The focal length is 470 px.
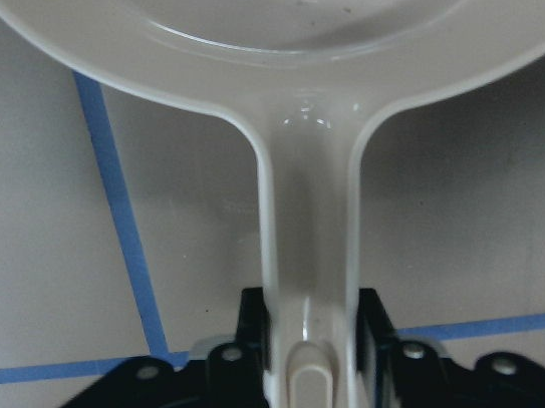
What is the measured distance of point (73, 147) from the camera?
0.671 ft

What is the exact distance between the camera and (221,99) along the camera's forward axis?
0.149 m

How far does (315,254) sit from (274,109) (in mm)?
52

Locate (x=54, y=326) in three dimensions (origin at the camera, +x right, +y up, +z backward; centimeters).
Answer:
(-11.0, -6.2, -23.9)

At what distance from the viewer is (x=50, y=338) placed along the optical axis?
0.242 meters

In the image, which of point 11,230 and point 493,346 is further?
point 493,346

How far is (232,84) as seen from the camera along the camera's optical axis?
0.526 feet

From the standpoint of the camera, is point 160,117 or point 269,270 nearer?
point 269,270

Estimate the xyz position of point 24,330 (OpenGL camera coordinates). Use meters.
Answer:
(-0.126, -0.064, -0.240)

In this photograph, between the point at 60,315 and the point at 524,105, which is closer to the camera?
the point at 524,105

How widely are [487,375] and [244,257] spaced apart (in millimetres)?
136

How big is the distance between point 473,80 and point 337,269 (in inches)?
2.88

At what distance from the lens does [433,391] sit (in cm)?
9.0

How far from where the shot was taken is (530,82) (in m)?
0.193

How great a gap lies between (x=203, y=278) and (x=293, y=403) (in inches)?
3.33

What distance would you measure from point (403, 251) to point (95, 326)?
0.158m

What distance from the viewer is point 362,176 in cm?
20.8

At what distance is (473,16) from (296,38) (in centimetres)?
6.4

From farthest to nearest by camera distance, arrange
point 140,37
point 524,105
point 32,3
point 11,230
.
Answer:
point 11,230 > point 524,105 > point 140,37 > point 32,3

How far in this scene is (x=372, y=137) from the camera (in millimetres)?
199

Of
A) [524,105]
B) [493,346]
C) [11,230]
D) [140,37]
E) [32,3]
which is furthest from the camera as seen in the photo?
[493,346]

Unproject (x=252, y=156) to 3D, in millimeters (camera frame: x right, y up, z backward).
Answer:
(-9, 21, -206)

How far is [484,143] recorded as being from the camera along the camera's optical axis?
20.2 cm
